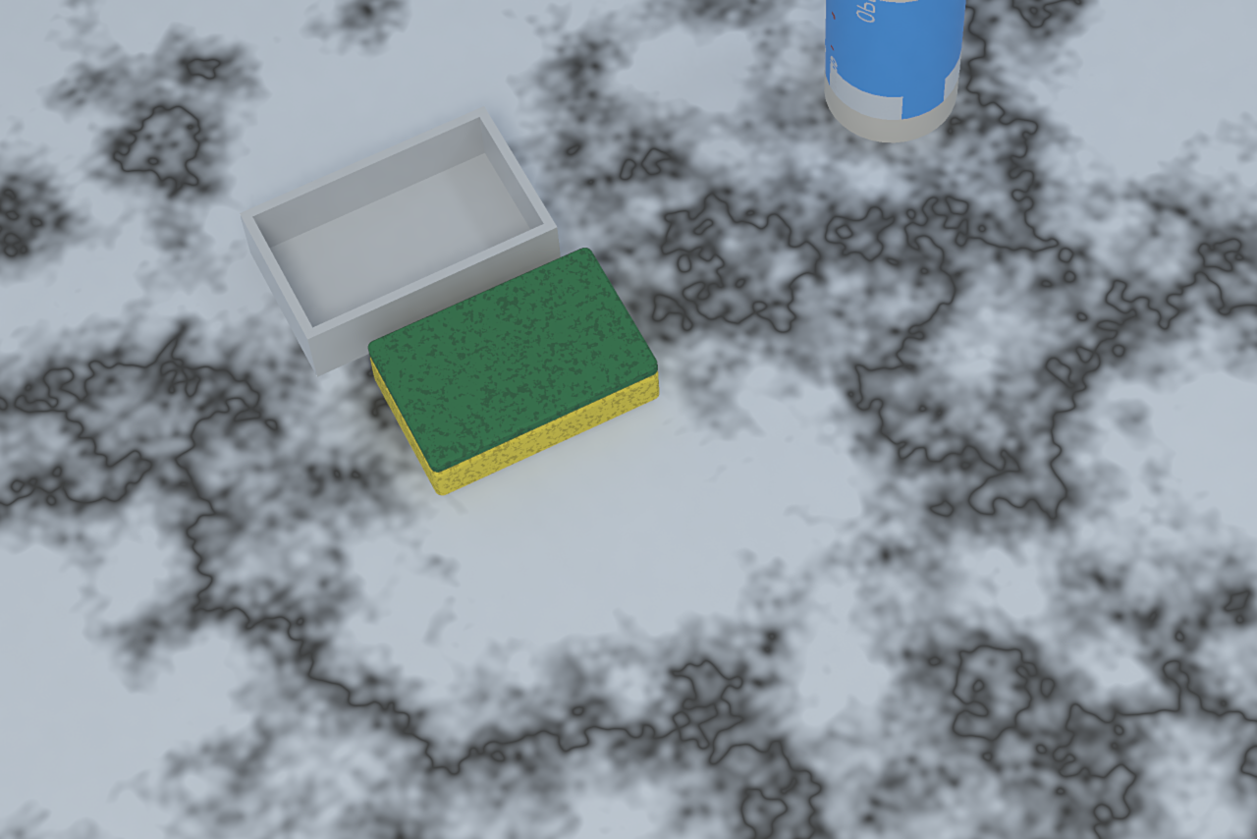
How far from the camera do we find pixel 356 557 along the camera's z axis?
1.062m

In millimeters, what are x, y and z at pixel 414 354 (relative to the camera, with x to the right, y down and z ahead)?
(-76, -23, 1074)

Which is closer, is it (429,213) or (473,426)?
(473,426)

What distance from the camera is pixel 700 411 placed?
108.5cm

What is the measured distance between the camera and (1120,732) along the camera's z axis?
1017mm

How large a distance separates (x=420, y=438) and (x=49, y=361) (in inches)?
5.94

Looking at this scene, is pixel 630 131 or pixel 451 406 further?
pixel 630 131

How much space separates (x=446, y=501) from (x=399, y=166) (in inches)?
5.29

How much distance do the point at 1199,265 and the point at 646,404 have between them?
0.688 ft

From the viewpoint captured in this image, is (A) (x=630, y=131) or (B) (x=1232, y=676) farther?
(A) (x=630, y=131)

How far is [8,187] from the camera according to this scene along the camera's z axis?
3.761 feet

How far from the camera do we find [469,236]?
3.684ft

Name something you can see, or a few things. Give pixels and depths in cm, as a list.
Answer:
- sponge (514, 370): 106.9 cm

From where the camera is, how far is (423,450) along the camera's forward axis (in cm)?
105.5

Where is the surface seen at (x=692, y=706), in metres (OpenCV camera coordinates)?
(0.022, 0.098, 1.028)

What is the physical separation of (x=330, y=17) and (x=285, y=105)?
44 mm

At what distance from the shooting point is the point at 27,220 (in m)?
1.138

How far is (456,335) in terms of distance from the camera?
107.7 centimetres
